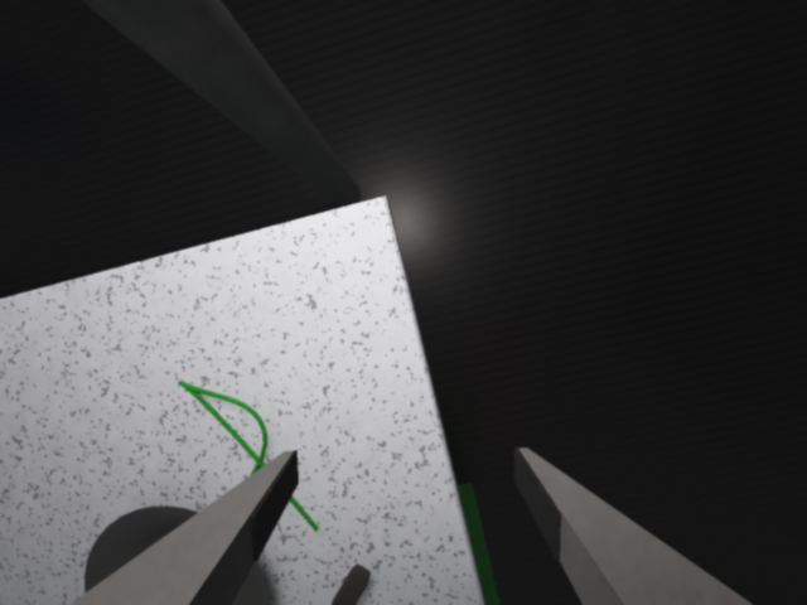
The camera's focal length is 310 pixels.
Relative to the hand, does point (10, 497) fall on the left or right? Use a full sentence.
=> From the hand's current position, point (10, 497) is to the left.
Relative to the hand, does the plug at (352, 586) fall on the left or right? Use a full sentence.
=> From the hand's current position, the plug at (352, 586) is to the left.
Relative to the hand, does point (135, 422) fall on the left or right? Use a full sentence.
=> From the hand's current position, point (135, 422) is to the left.
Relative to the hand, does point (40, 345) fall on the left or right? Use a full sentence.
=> From the hand's current position, point (40, 345) is to the left.
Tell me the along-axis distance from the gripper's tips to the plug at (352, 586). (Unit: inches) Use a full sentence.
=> Along the gripper's pointing direction, the plug at (352, 586) lies ahead of the fingertips by 5.2 inches.
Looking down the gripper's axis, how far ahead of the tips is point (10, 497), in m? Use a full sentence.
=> In the pointing direction, the distance still to close between the jaws and point (10, 497) is 0.156 meters.
